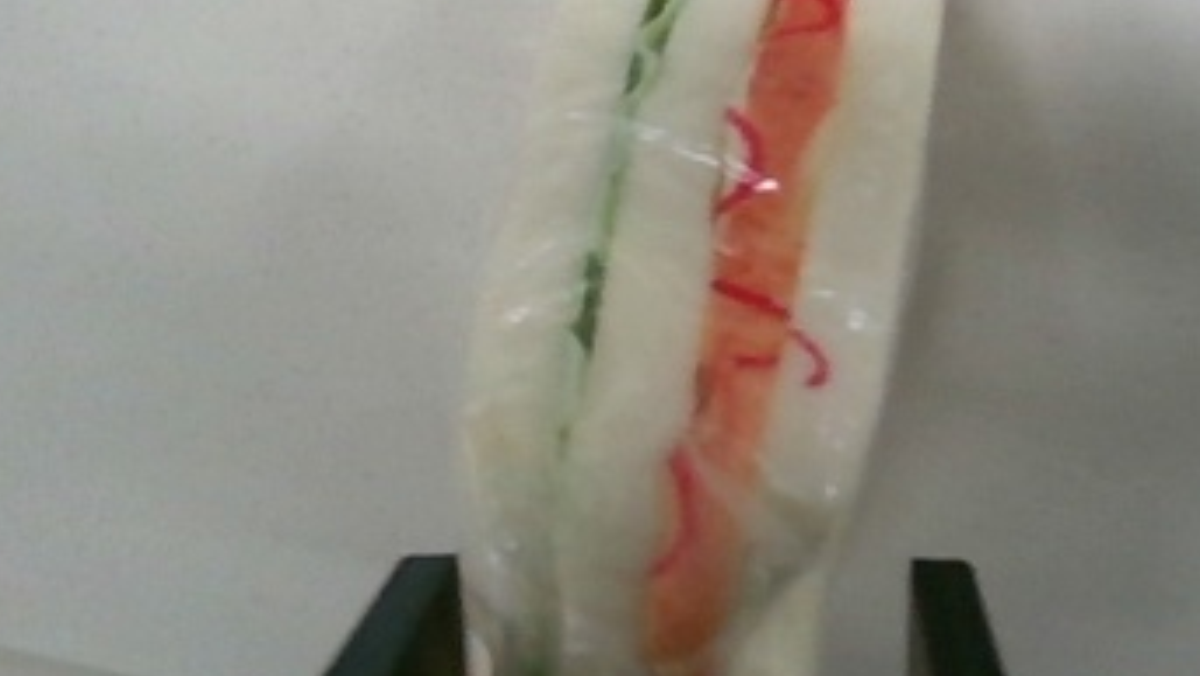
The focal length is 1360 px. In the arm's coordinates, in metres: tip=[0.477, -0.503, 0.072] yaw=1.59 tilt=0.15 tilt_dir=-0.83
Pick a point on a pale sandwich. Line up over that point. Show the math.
Pale sandwich: at (701, 376)
Spot straight below the gripper: (692, 617)
Gap right in the image ≈ 0.004 m
Gap up in the image ≈ 0.035 m
Image right, in the arm's axes = (cos(yaw), sin(yaw)) = (cos(1.59), sin(1.59)) = (-0.019, 1.000)
Image up, in the arm's axes = (-sin(yaw), cos(yaw)) = (-1.000, -0.019)
Move = gap right * image right + gap up * image up = 0.004 * (-0.019, 1.000) + 0.035 * (-1.000, -0.019) = (-0.035, 0.003) m
Goal = tip + move = (0.477, -0.503) + (-0.035, 0.003) = (0.442, -0.500) m
Distance to move = sqrt((-0.035)^2 + 0.003^2) = 0.035 m
Already lined up (within 0.02 m)? 0.035 >= 0.02, so no
